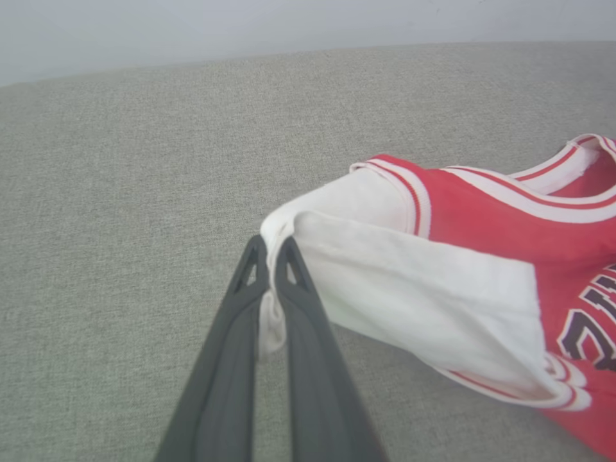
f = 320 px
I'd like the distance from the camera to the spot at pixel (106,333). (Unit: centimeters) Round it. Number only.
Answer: 17
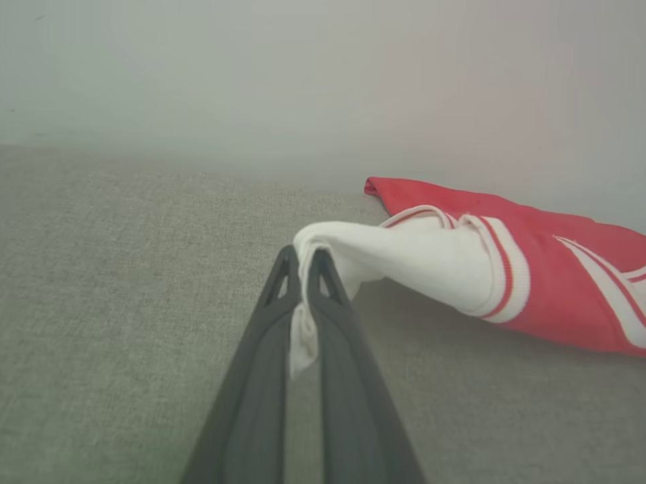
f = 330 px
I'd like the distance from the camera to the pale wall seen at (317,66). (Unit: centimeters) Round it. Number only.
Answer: 35
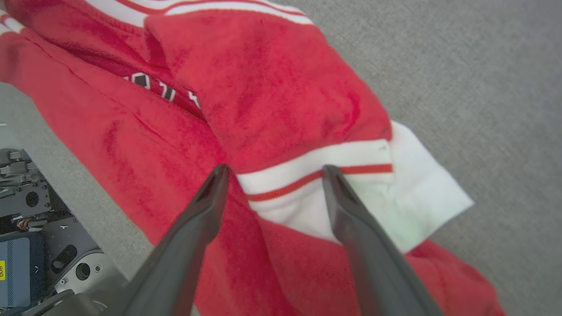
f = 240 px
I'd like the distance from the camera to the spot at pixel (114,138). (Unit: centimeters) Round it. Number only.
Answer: 12
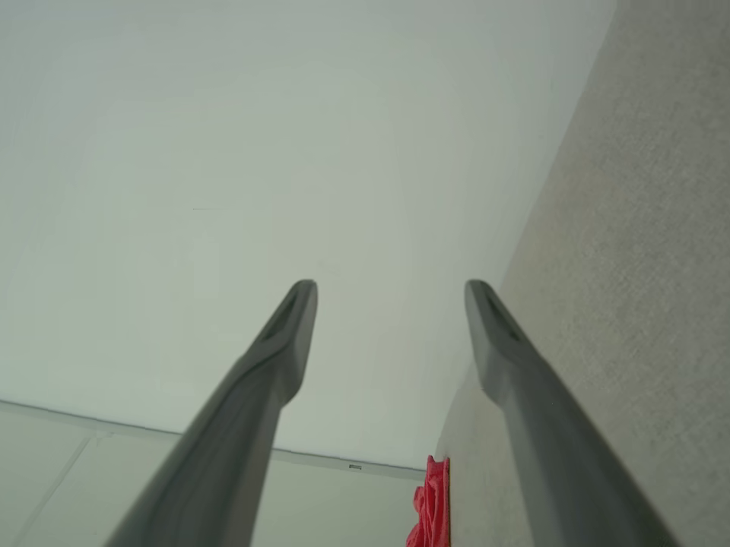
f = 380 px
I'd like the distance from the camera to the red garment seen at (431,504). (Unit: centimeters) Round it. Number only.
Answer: 54
